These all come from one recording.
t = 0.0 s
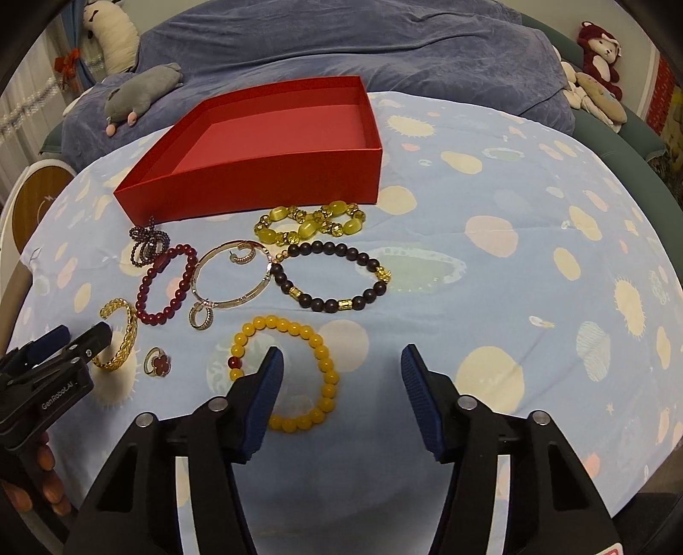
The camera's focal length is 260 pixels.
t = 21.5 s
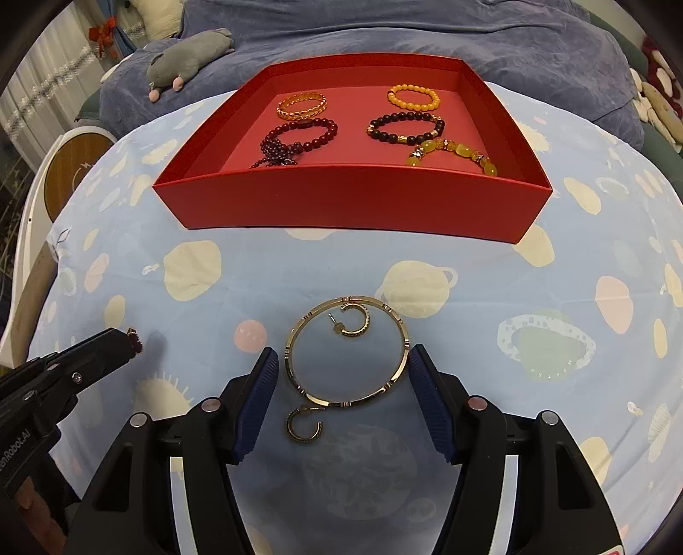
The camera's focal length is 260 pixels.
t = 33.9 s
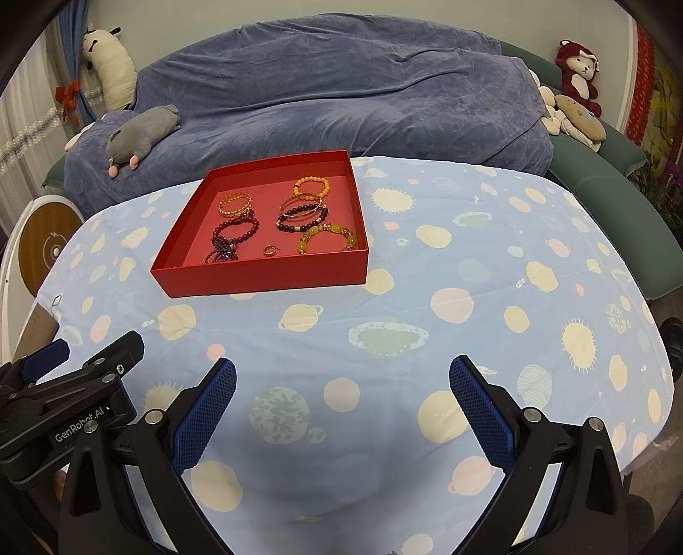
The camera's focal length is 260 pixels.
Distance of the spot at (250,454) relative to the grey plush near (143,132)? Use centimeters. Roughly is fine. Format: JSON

{"result_cm": 123}

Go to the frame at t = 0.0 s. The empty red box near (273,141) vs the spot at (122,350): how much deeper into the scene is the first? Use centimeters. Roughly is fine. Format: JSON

{"result_cm": 13}

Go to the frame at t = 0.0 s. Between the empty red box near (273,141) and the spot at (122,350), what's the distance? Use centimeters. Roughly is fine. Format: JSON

{"result_cm": 26}

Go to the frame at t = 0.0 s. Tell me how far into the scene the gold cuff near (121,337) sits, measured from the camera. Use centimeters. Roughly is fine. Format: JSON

{"result_cm": 15}

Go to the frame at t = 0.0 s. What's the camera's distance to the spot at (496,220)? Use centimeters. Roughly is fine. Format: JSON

{"result_cm": 19}

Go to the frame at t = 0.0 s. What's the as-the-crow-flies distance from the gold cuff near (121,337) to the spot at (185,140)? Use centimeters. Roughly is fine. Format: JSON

{"result_cm": 27}

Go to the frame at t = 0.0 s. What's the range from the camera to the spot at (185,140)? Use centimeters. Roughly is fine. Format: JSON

{"result_cm": 27}

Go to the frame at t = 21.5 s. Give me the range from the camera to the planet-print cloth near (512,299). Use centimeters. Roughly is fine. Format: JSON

{"result_cm": 13}

